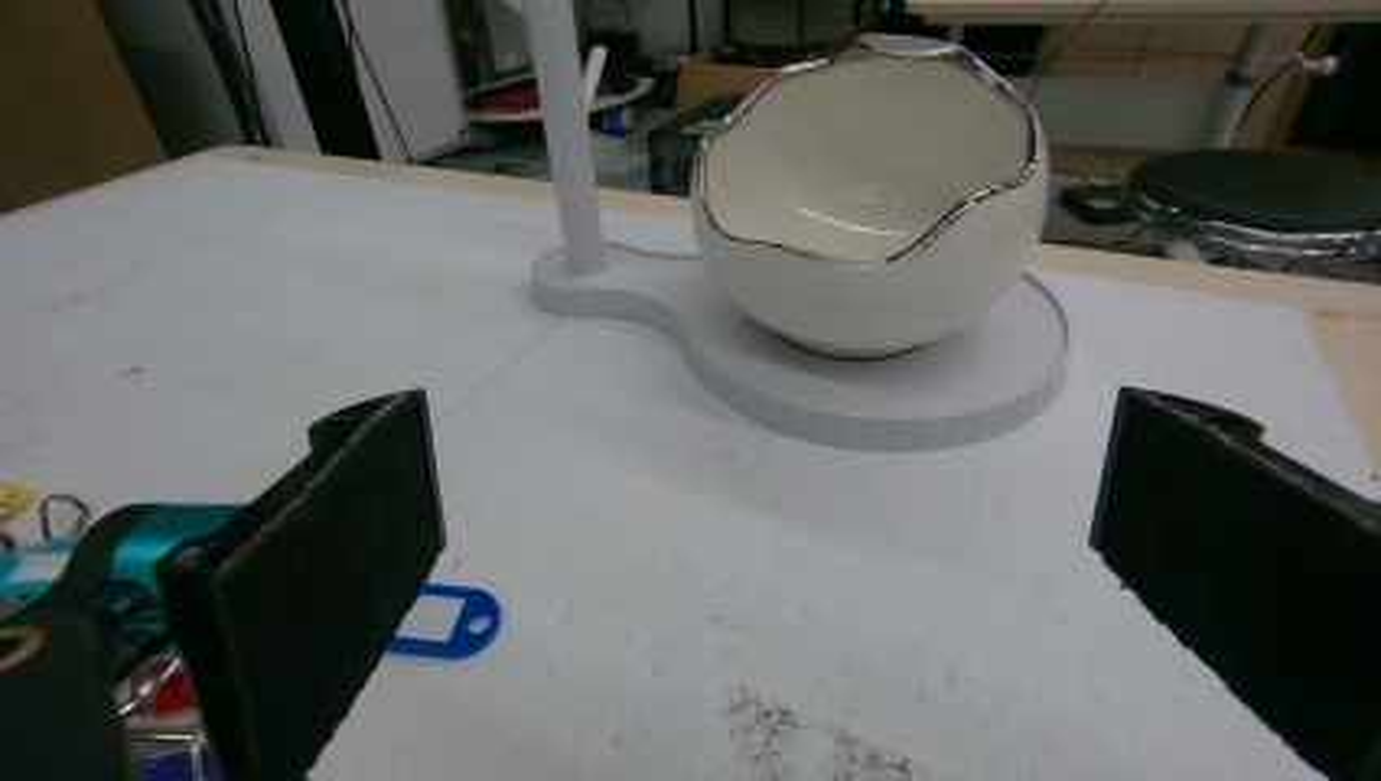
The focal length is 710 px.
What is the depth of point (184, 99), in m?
1.92
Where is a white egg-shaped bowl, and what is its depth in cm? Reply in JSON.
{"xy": [874, 164], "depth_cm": 31.0}
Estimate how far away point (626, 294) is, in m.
0.34
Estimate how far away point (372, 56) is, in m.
2.10
